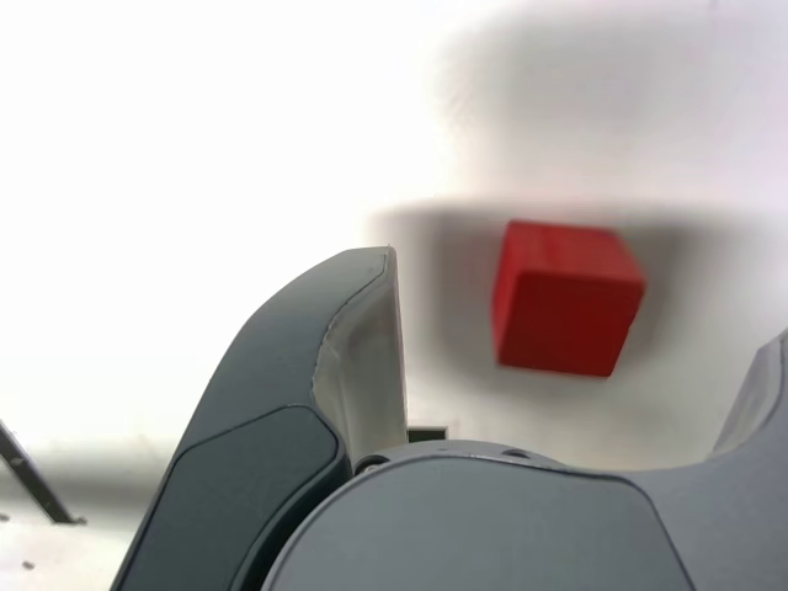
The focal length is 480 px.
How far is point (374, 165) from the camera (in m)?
0.177
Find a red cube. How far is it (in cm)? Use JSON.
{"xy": [570, 286], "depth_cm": 15.0}
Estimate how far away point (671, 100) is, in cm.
15.4
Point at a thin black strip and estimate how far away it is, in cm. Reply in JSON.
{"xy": [20, 462], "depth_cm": 30.8}
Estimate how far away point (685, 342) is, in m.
0.200
